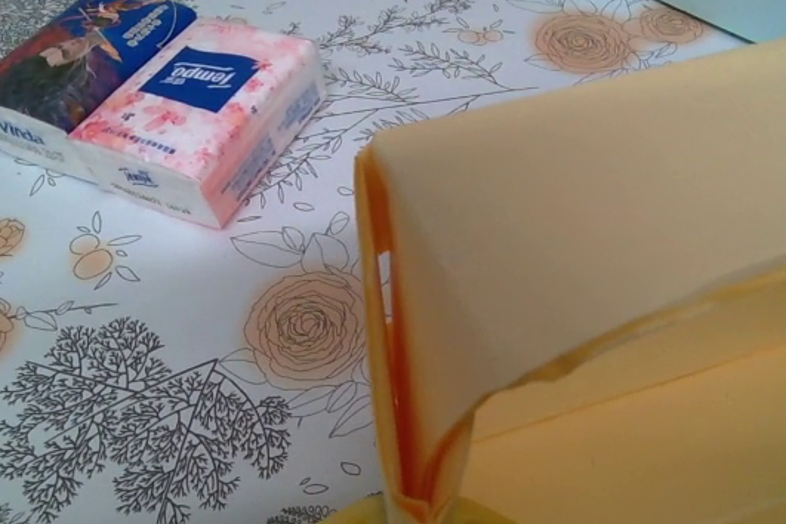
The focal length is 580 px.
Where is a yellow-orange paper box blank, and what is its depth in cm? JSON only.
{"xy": [631, 258], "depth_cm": 5.5}
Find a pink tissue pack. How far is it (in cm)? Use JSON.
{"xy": [184, 139], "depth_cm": 17.6}
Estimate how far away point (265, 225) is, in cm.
19.4
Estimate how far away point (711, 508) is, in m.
0.13
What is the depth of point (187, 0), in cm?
26.9
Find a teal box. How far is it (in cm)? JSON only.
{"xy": [763, 3], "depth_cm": 22.7}
